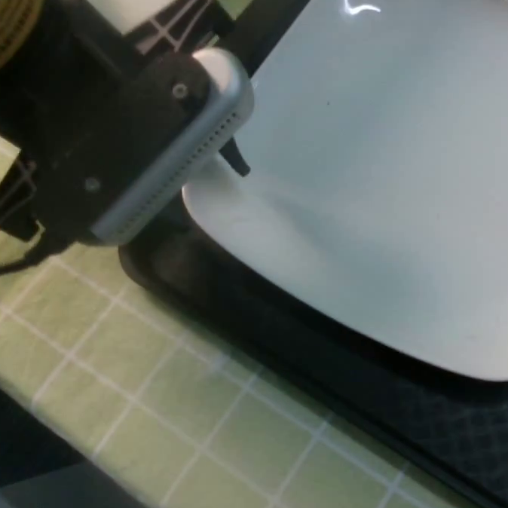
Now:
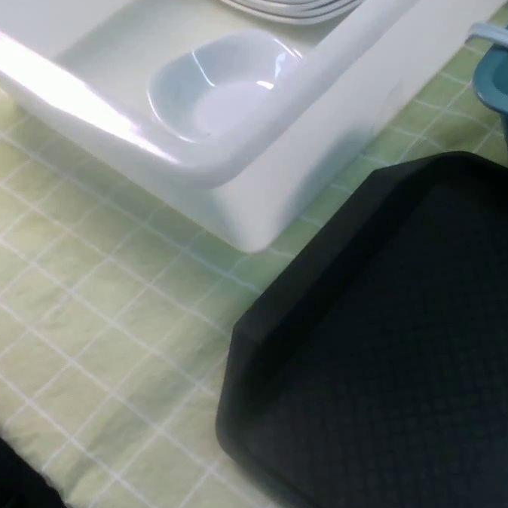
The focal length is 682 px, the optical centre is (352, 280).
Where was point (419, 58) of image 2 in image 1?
out of view
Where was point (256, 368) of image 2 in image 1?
hidden
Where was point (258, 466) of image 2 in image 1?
[170, 293]
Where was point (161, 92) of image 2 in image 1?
out of view
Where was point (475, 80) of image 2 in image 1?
out of view
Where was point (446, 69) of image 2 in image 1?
out of view
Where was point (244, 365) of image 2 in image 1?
hidden
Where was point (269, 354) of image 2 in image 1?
hidden
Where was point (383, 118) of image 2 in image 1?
out of view
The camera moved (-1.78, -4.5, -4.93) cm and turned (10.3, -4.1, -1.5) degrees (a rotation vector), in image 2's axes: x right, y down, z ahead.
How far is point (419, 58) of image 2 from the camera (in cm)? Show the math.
Match in image 1: out of view, so can't triangulate
Depth by eye: about 56.2 cm
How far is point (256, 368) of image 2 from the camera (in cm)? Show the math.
Match in image 1: hidden, so can't triangulate
Depth by eye: about 47.2 cm
